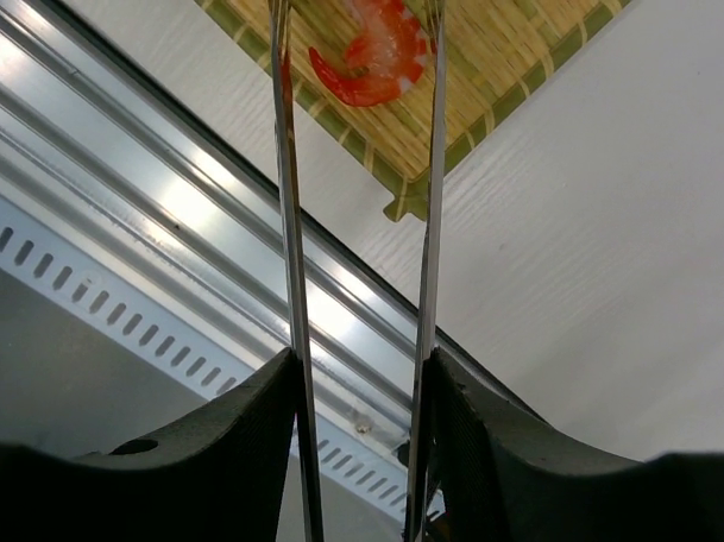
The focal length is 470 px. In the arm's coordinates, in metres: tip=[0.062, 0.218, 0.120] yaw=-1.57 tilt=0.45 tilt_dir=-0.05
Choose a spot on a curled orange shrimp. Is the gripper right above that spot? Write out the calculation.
Curled orange shrimp: at (390, 46)
Where the gripper would land: (359, 240)
Error right in the picture ~ 0.013 m
Error up in the picture ~ 0.093 m
Picture right, in the arm's axes = (cos(yaw), sin(yaw)) = (cos(-1.57), sin(-1.57)) = (0.001, -1.000)
Picture up, in the arm's axes = (-sin(yaw), cos(yaw)) = (1.000, 0.001)
Move = error right * picture right + error up * picture up = 0.013 * (0.001, -1.000) + 0.093 * (1.000, 0.001) = (0.093, -0.013) m
New position = tip + move = (0.062, 0.218) + (0.093, -0.013) = (0.155, 0.205) m
Length of the move = sqrt(0.093**2 + (-0.013)**2) = 0.094 m
Lined up (within 0.02 m)? 0.094 >= 0.02, so no
